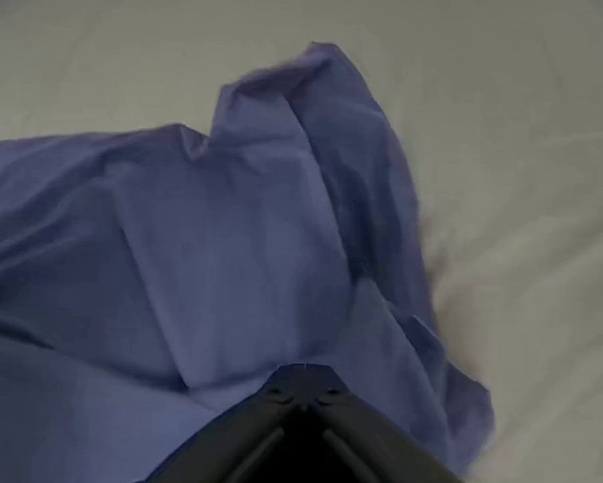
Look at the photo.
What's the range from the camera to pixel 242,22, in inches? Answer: approximately 17.2 inches
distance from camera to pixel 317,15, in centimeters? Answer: approximately 42.7 centimeters
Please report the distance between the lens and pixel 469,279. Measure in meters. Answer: approximately 0.246 meters
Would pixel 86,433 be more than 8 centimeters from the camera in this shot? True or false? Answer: true
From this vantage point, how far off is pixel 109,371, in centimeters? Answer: approximately 22.4 centimeters
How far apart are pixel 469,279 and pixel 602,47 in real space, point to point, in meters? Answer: approximately 0.402 meters
